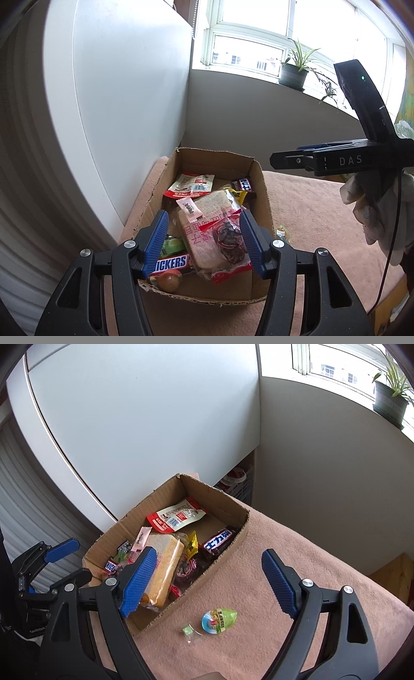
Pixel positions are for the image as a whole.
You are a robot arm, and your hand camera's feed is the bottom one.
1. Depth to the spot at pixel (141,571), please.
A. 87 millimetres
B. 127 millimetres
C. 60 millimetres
A.
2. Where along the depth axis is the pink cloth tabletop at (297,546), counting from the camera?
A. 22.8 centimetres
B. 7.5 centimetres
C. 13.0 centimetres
A.
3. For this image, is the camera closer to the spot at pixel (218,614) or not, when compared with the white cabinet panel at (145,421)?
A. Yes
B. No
A.
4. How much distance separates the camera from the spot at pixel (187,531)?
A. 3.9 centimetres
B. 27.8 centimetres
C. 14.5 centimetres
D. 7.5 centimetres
B.
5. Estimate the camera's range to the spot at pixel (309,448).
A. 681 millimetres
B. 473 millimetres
B.
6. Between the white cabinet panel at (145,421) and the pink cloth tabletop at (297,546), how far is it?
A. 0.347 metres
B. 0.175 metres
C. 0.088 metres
A.
